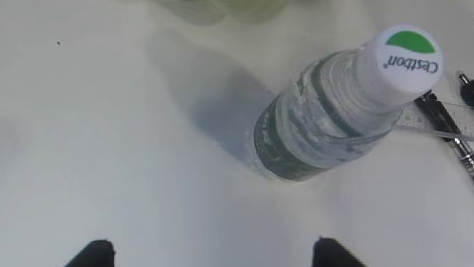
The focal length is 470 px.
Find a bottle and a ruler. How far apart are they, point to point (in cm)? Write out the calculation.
Bottle: at (343, 105), depth: about 22.7 cm
Ruler: at (412, 121), depth: about 38.3 cm
Gap in the image plane: about 10.2 cm
Depth gap = 38.3 - 22.7 = 15.6 cm
Straight-line distance = sqrt(gap in the image plane^2 + depth gap^2) = sqrt(10.2^2 + 15.6^2) = 18.6 cm
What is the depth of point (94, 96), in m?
0.35
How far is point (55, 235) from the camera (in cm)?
33.0
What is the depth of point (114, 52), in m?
0.36
